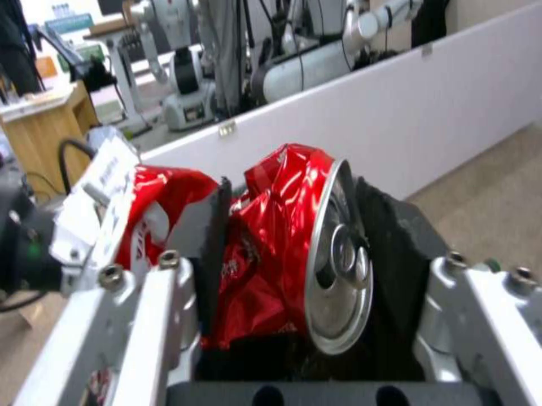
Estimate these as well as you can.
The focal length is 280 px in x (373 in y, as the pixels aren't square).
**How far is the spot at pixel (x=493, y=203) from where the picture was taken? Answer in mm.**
About 960 millimetres

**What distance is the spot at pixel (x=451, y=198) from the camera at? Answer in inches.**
About 40 inches

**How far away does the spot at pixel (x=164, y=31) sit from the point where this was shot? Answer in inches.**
About 93 inches

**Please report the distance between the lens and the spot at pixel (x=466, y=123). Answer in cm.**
About 108 centimetres

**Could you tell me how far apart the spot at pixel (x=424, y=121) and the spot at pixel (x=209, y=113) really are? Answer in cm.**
About 174 centimetres

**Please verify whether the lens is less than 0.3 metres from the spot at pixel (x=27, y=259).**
Yes

